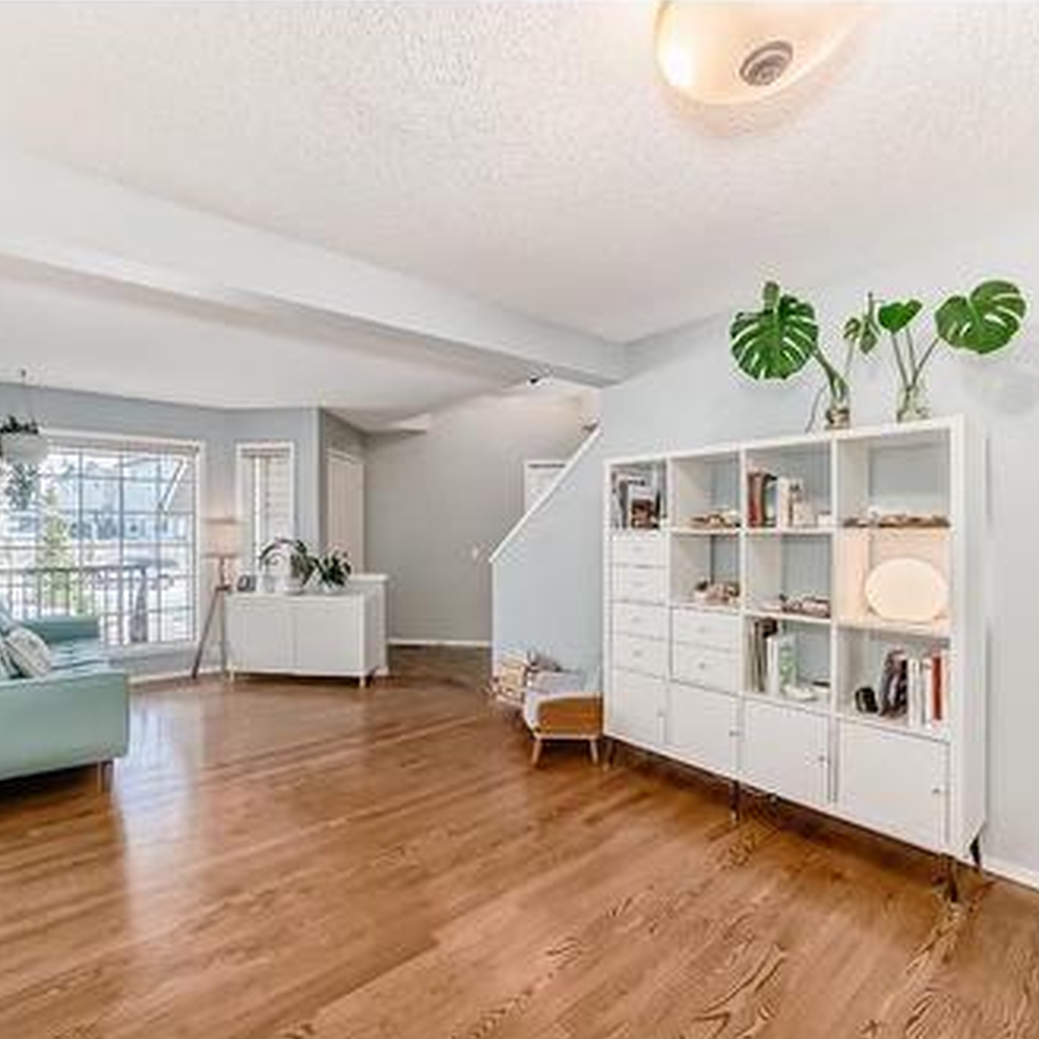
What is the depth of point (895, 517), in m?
2.359
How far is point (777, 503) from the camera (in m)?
2.742
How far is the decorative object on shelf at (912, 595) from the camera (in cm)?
236.9
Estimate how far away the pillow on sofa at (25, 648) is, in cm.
321.7
